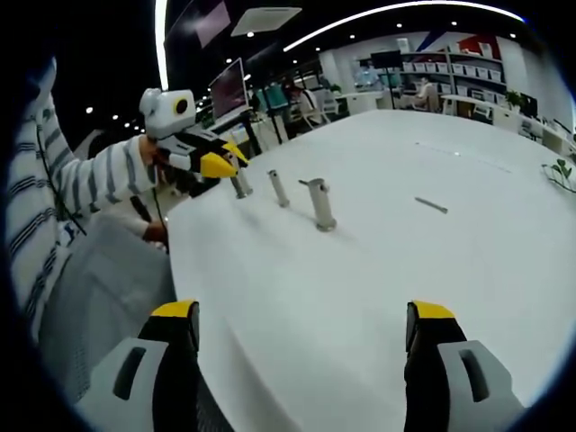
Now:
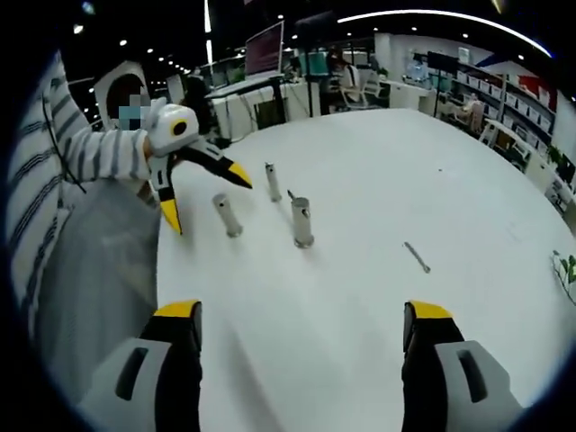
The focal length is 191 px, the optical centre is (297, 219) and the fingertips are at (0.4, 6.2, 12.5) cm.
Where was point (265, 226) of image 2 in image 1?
[280, 225]
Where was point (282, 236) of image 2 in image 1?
[302, 227]
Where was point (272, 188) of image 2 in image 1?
[278, 195]
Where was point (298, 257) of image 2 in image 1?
[325, 239]
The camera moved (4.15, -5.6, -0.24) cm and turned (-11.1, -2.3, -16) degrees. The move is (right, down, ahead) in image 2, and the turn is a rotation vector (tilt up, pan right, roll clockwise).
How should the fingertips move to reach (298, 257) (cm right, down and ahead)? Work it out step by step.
Match in image 1: (325, 239)
Lens distortion: small
Without the rotation = (325, 239) rotated by (11.1, 2.3, 16) degrees = (331, 210)
Disparity in y = 210 - 257 = -47 px
Pixels from centre = 210 - 219 = -9 px
Depth = (focal length * move down - pixels from centre * move ahead) / disparity = (191 * (-5.6) - (-9) * (-0.24)) / (-47) = (-1069.6 - 2.16) / (-47) = -1071.76 / (-47) = 22.8 cm
Right of the camera = (x - centre x) * depth / focal length = (298 - 297) * 22.8 / 191 = 0.1 cm
Down from the camera = (y - centre y) * depth / focal length = (257 - 219) * 22.8 / 191 = 4.5 cm
From the fingertips = (right, down, depth) - fingertips = (0.1, 4.5, 22.8) - (0.4, 6.2, 12.5) = (-0.3, -1.7, 10.3) cm
Between the fingers? no
